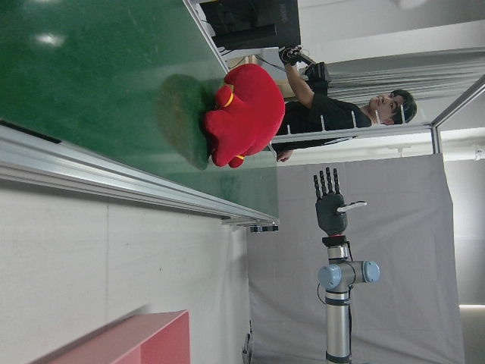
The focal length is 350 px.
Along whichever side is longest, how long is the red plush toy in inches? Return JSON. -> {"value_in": 6.5}
